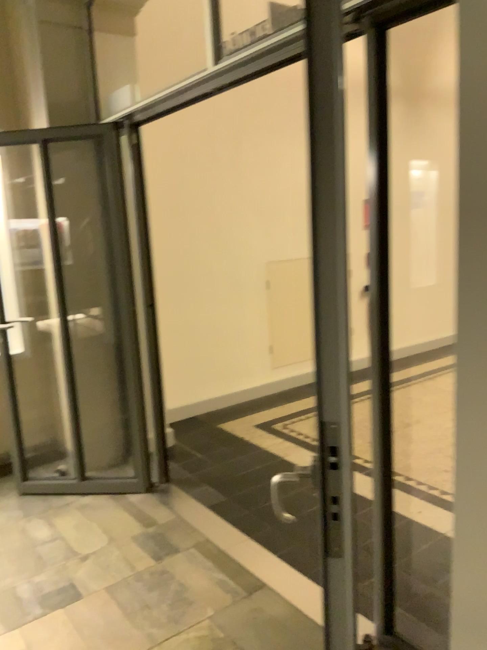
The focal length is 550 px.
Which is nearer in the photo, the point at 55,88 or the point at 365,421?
the point at 365,421

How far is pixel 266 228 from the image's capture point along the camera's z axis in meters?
4.92

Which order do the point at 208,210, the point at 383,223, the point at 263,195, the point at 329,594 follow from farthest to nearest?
the point at 263,195 → the point at 208,210 → the point at 329,594 → the point at 383,223

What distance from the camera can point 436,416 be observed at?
165 cm

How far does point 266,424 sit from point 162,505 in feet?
4.36

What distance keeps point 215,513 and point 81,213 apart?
1.94 m

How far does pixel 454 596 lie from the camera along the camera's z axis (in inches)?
52.0

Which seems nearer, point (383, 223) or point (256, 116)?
point (383, 223)

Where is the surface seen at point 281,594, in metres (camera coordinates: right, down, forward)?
(0.16, 1.15, 2.28)

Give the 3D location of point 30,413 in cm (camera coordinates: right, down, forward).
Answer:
(-150, 68, 385)

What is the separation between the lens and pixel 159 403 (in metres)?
3.34

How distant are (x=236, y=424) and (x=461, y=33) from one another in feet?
11.4

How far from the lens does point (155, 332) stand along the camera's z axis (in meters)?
3.35

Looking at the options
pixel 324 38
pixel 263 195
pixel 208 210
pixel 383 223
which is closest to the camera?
pixel 324 38

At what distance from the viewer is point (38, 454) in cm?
375

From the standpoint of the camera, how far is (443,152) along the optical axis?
5.06 ft

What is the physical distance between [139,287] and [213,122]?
1953 millimetres

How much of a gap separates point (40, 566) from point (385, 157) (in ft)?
7.98

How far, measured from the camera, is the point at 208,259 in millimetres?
4566

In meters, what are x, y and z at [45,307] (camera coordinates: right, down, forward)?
(-1.38, -0.07, 3.81)

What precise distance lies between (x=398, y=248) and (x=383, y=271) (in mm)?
754

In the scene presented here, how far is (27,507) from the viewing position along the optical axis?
3.15 metres

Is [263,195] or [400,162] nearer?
[400,162]
